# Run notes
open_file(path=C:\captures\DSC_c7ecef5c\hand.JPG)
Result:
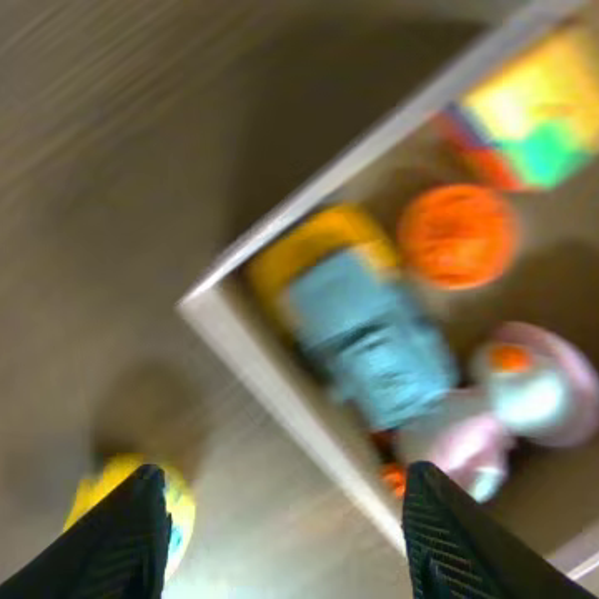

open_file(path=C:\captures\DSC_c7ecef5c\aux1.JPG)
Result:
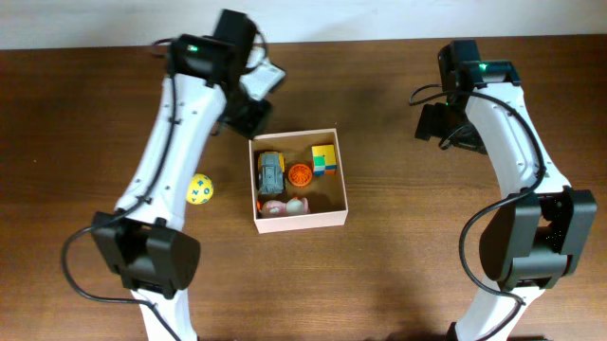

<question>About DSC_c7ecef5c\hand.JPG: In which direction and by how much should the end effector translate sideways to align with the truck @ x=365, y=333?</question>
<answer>Right 1.2 inches</answer>
